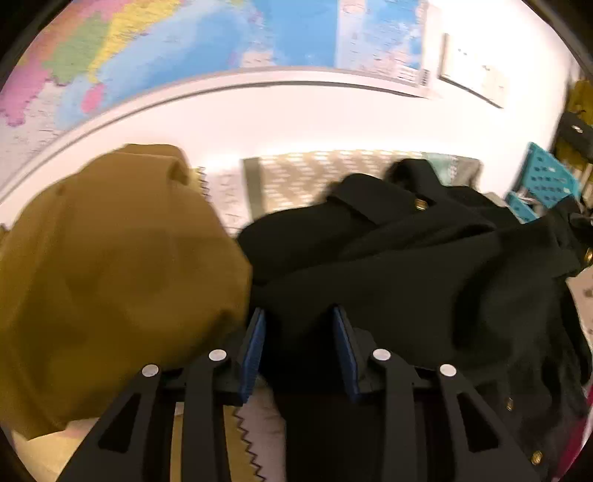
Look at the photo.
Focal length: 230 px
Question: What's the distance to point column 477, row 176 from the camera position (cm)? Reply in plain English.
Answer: From the viewpoint of this photo, point column 477, row 176 is 37.1 centimeters away.

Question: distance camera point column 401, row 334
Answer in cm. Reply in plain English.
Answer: The camera is separated from point column 401, row 334 by 11.2 centimeters.

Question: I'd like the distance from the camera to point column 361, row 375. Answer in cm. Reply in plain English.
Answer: Relative to the camera, point column 361, row 375 sits at a depth of 6.9 centimeters.

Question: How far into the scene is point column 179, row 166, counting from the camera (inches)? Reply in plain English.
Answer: Measured from the camera, point column 179, row 166 is 7.1 inches away.

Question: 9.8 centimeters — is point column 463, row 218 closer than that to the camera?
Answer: No

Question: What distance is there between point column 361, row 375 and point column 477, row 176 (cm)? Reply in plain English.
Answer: distance from point column 361, row 375 to point column 477, row 176 is roughly 54.1 centimeters

